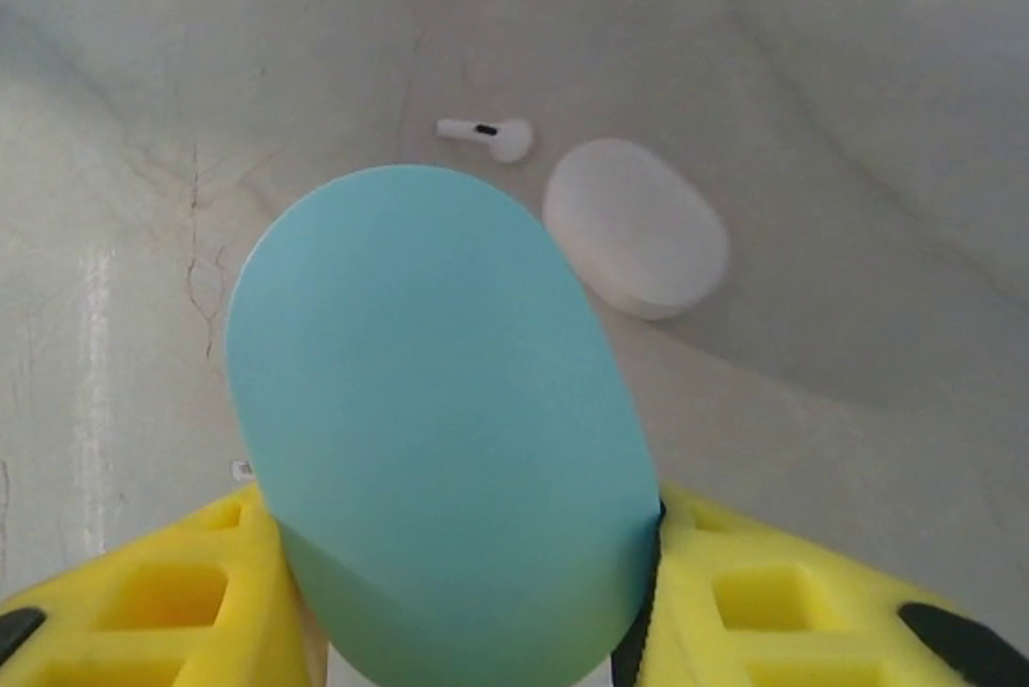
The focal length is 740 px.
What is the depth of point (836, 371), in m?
0.231
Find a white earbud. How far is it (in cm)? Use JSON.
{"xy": [490, 138], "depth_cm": 24.5}
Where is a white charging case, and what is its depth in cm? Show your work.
Position in the image: (636, 226)
Edges: (561, 158), (702, 299)
Apparent size = √((702 − 561)² + (299 − 158)²) = 199 px
Real size ≈ 5.9 cm
Depth = focal length × real size ÷ apparent size = 740 × 5.9 ÷ 199 = 21.9 cm
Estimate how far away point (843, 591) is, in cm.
6.5
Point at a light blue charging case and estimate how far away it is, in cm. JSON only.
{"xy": [429, 420], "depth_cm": 7.7}
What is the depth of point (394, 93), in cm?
26.2
